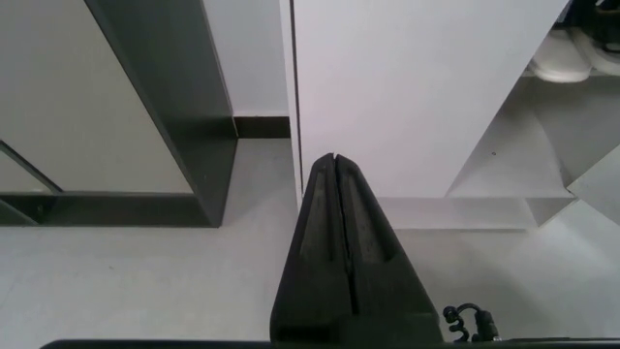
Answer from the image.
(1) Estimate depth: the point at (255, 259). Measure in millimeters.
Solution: 611 millimeters
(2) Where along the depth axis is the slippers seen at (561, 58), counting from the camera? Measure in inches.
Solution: 14.8 inches
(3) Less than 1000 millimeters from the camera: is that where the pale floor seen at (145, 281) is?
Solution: yes
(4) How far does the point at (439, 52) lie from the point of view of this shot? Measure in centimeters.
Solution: 31.2 centimeters
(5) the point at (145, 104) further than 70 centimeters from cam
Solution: no
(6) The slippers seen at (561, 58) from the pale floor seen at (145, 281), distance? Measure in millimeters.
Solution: 727 millimeters
